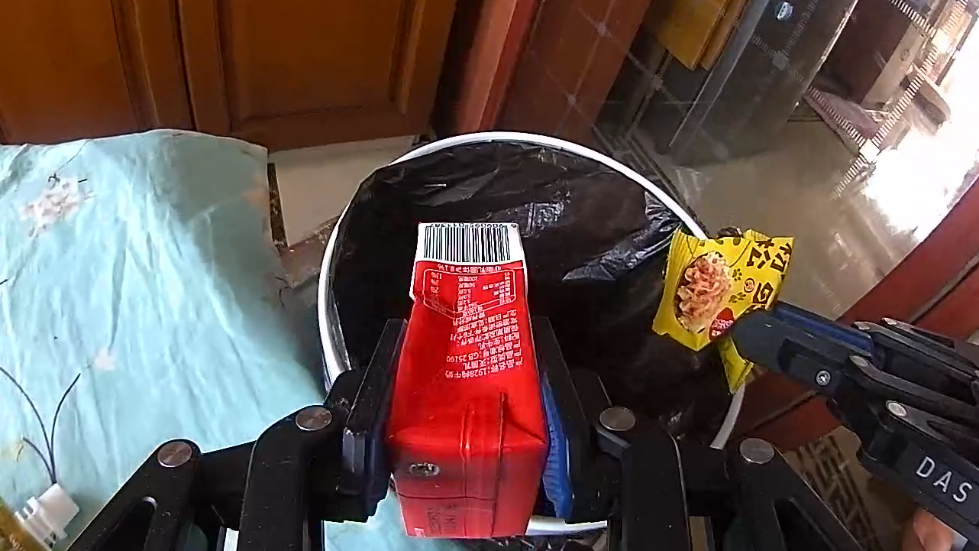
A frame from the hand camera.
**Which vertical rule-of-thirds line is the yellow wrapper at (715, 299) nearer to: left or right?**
Right

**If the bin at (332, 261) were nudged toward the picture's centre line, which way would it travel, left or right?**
Right

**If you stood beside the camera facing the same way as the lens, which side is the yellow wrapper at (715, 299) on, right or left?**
Right

